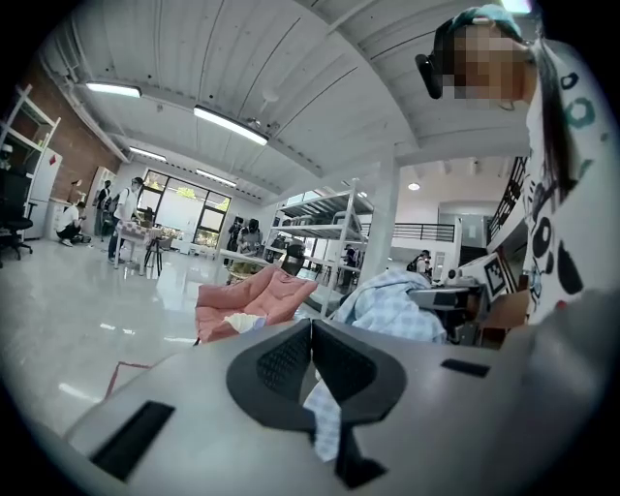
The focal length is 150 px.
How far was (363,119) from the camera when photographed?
4.928ft

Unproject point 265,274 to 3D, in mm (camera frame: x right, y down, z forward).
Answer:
(-371, 211, 1239)

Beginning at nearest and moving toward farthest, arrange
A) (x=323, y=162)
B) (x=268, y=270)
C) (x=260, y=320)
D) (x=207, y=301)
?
1. (x=260, y=320)
2. (x=207, y=301)
3. (x=268, y=270)
4. (x=323, y=162)

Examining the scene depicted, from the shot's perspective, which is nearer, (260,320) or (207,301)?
(260,320)

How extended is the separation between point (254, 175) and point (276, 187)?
78.9 centimetres

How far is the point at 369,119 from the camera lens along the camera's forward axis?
4.823 feet

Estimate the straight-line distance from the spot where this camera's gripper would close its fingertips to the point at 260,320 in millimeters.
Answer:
672

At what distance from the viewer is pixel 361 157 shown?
2.167 metres

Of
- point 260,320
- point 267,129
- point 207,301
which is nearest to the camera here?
point 260,320

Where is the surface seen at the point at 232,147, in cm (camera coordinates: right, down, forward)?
(-174.4, -239.1, 274.6)

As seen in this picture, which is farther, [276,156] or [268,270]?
[276,156]

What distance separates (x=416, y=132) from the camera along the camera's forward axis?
132.7 centimetres

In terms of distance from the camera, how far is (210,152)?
9.701 feet

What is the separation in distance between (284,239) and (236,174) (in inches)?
106.30

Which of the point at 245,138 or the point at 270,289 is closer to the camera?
the point at 270,289

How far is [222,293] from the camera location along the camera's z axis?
102.1 cm

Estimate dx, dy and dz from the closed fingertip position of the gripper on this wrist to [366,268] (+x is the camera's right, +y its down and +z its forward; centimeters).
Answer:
(68.8, 16.4, 155.3)

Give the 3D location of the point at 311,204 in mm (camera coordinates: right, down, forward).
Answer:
(51, -746, 2307)

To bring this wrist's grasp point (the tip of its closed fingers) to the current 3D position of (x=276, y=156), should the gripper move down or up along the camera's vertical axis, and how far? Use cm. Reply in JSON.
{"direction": "up", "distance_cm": 214.8}

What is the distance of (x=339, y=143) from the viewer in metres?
2.103

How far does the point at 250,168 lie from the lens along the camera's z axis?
11.818 ft

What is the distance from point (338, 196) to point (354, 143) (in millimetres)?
1114

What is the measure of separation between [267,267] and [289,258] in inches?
27.39

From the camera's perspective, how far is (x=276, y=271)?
1.241 meters

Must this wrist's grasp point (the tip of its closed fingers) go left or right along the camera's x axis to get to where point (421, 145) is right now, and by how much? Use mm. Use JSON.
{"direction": "right", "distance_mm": 1464}

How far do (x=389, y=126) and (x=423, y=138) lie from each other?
1.582 ft

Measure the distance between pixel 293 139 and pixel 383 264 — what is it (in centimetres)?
255.2
